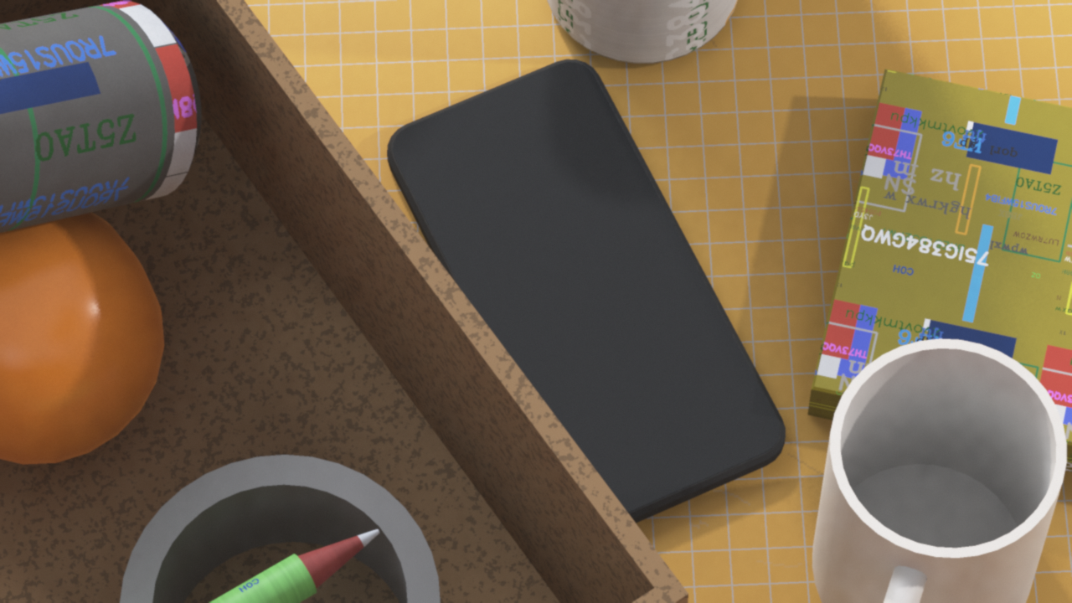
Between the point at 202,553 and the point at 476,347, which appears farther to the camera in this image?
the point at 202,553

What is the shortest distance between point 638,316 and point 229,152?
147 millimetres

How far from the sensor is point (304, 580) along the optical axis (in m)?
1.193

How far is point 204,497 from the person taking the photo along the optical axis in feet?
3.987

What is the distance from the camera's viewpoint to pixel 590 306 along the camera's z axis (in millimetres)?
1287

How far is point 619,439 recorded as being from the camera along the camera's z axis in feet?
4.161

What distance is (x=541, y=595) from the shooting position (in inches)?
49.31

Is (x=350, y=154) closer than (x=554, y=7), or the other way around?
(x=350, y=154)

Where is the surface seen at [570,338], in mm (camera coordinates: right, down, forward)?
(11, 12, 1283)

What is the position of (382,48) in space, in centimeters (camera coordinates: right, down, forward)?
(-5.1, -8.4, 133.6)

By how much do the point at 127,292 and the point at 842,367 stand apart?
0.736ft

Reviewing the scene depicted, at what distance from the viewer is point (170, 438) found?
4.184ft

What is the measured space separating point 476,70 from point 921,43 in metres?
0.147

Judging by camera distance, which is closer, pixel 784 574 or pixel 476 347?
pixel 476 347

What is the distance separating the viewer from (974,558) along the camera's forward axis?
1161 mm

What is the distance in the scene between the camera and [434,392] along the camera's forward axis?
1243 millimetres

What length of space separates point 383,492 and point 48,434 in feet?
0.339
